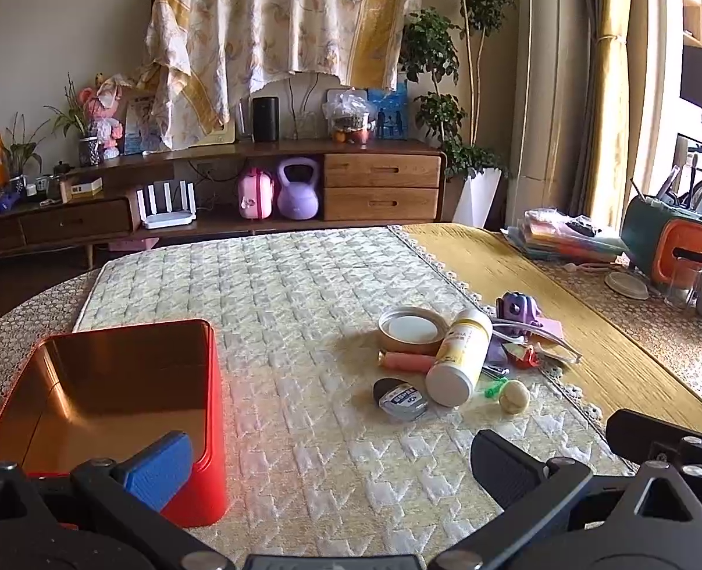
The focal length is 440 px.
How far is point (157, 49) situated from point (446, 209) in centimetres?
145.6

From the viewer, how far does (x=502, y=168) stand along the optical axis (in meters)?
1.851

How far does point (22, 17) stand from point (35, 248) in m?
1.235

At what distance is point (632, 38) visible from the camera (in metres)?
1.350

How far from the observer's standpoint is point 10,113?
63.07 inches

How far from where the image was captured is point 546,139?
173.5 centimetres

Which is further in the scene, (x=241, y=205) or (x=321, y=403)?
(x=241, y=205)

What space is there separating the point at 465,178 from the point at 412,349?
154.5cm

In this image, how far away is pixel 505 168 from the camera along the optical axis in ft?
6.013

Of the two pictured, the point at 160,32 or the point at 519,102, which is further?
the point at 519,102

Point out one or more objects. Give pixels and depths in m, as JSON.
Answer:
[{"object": "red tin", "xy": [116, 402], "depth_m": 0.358}]

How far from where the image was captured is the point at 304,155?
1.754 metres

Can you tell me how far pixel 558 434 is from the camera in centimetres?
34.1

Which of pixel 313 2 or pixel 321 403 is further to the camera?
pixel 313 2

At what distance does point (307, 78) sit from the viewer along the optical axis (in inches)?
73.82

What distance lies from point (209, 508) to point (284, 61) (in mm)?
1842

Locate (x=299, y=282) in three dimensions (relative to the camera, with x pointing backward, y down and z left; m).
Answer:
(-0.593, -0.003, 0.070)

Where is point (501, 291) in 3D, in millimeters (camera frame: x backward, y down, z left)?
(-592, 6, -213)
